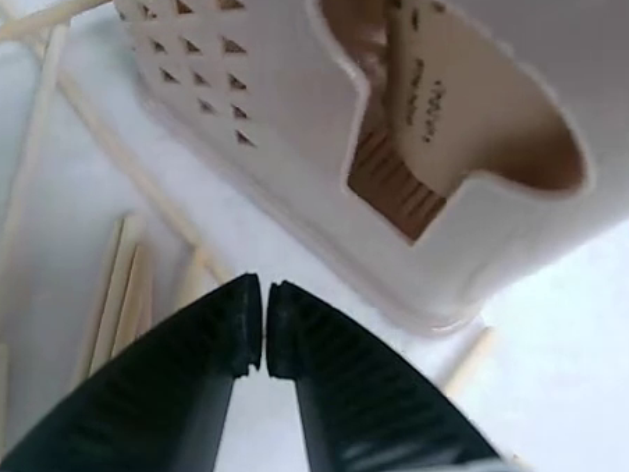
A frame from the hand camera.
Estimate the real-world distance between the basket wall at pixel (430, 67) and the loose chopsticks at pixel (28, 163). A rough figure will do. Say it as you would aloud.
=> Seventeen centimetres
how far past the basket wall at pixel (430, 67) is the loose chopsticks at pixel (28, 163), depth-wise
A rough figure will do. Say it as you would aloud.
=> Twelve centimetres
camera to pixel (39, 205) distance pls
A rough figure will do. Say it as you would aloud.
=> Twenty-one centimetres
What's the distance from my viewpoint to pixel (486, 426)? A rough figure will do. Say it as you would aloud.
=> Twenty centimetres
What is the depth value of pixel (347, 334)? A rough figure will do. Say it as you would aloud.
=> Twelve centimetres
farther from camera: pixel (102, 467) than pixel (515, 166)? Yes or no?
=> No
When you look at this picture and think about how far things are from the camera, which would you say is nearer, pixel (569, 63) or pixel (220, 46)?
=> Pixel (569, 63)
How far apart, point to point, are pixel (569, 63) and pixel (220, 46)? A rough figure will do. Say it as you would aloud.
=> Nine centimetres
